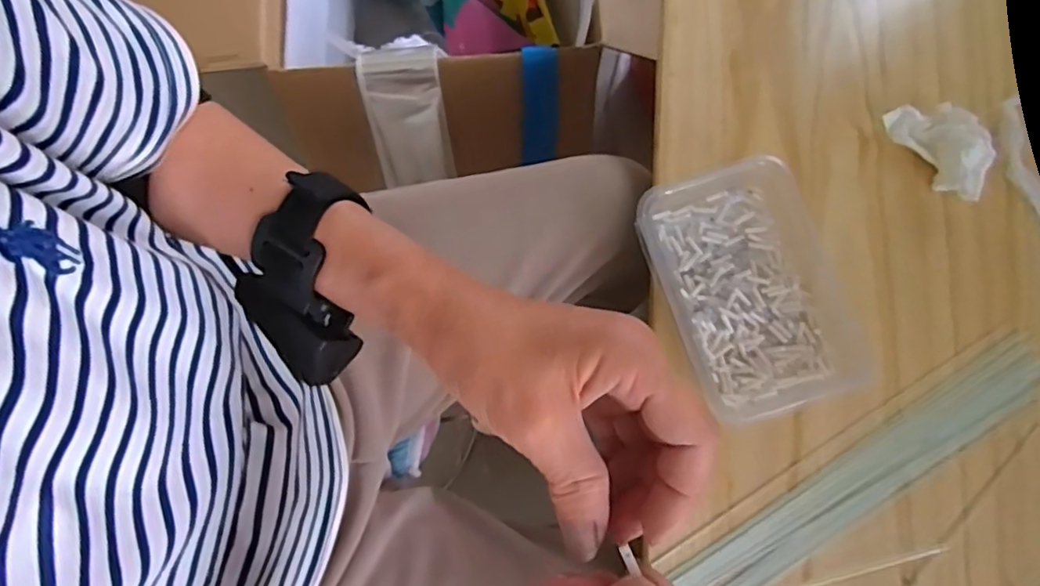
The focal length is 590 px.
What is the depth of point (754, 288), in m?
0.43
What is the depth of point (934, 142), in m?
0.44
